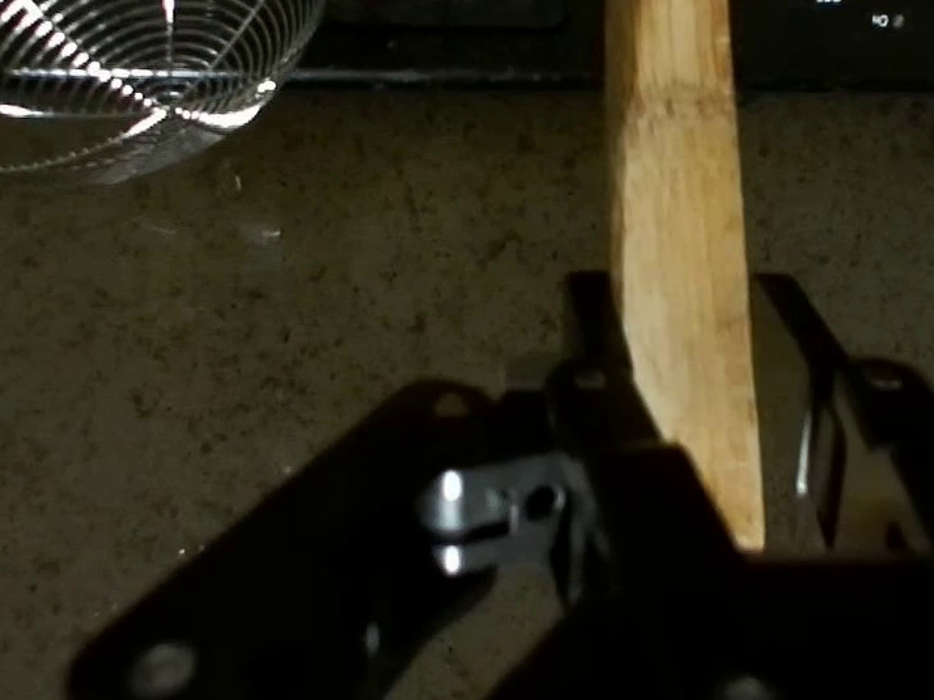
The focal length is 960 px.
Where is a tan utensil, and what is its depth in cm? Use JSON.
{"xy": [671, 113], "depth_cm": 17.5}
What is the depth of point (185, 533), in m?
0.44
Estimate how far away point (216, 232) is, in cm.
44.8
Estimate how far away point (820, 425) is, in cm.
13.6
